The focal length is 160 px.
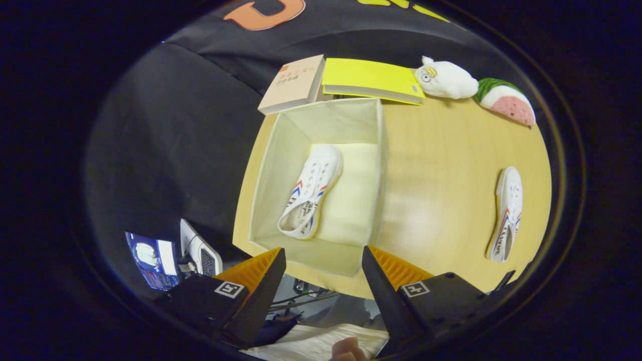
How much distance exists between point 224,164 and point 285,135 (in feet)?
2.05

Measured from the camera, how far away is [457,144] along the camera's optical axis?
0.27m

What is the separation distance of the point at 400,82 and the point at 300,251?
0.49 m

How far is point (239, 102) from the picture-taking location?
629 mm

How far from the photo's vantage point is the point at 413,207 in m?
0.29

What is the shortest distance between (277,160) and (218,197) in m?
0.71

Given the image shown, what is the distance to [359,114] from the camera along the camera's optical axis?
0.25m

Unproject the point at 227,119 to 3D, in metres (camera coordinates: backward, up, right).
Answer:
(-0.631, 0.370, -0.486)

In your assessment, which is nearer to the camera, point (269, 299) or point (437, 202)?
point (269, 299)

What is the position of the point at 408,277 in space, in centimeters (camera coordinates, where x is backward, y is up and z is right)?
(-7.9, -7.1, 5.4)

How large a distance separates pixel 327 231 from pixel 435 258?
0.827 ft

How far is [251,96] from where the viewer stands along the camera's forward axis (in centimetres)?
66.3

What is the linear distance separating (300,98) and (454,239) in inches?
19.47

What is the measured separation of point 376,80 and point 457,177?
0.32 metres

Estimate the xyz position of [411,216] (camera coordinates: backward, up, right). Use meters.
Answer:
(-0.289, -0.076, 0.174)

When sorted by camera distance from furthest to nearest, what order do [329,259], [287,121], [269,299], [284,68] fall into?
[284,68]
[287,121]
[329,259]
[269,299]

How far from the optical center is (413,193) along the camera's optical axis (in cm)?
29.9

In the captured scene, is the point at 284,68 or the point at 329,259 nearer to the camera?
the point at 329,259

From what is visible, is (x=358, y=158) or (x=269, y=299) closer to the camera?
(x=269, y=299)

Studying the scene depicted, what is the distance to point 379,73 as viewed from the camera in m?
0.31

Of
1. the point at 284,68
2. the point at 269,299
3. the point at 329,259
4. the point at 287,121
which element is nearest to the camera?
the point at 269,299

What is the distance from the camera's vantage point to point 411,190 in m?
0.30

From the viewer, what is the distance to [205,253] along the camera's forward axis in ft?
1.72
